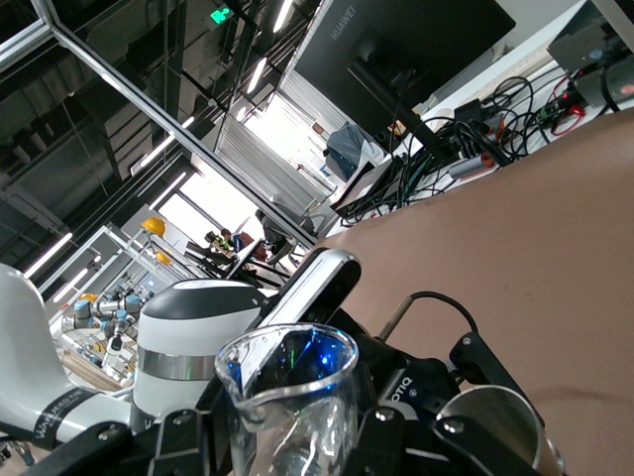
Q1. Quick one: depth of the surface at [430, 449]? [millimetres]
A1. Roughly 106 mm

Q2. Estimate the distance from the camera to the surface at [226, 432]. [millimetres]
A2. Roughly 132 mm

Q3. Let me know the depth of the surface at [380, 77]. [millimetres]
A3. Roughly 905 mm

